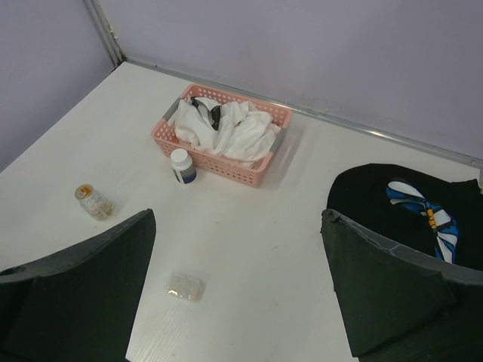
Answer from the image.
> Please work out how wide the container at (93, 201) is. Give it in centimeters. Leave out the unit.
5
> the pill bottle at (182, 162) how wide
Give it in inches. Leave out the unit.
2
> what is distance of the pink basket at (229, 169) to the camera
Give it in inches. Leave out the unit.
27
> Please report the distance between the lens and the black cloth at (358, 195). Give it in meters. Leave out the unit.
0.63
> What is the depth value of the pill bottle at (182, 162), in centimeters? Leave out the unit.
65
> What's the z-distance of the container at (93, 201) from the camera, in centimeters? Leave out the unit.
62
